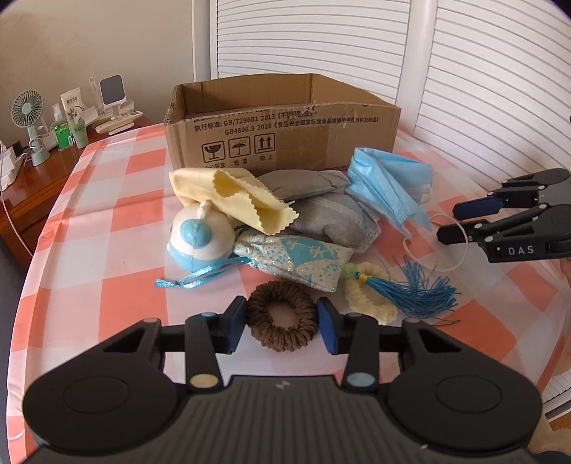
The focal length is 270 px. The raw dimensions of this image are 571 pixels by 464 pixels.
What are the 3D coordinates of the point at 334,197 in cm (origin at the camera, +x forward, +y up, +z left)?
(22.6, 3.7, -4.5)

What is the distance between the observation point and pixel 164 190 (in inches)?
10.37

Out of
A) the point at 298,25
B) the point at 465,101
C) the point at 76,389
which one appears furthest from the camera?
the point at 298,25

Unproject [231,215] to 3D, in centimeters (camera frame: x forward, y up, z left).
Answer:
(17.0, 1.6, 3.3)

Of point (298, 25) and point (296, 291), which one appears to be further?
point (298, 25)

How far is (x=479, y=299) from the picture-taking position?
6.69 inches

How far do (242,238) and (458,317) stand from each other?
0.560ft

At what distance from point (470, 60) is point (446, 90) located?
0.081 meters

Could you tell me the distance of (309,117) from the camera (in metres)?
0.236

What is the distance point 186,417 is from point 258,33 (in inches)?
34.56

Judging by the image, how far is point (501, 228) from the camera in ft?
0.491

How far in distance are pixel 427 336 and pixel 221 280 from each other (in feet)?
0.463

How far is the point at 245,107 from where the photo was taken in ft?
1.430

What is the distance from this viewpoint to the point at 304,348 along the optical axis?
148 millimetres

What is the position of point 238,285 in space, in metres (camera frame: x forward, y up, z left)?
(0.182, -0.032, 0.030)

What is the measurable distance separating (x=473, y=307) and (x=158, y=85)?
1066mm

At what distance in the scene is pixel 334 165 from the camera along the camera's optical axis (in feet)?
0.941

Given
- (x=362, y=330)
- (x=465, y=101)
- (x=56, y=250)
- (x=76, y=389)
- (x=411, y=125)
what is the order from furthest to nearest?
(x=411, y=125)
(x=465, y=101)
(x=56, y=250)
(x=362, y=330)
(x=76, y=389)

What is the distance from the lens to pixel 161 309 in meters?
0.164

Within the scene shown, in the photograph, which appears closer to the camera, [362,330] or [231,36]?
[362,330]

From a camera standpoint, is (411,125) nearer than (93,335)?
No

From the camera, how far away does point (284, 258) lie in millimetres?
166

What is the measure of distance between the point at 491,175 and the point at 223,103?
19.68 inches
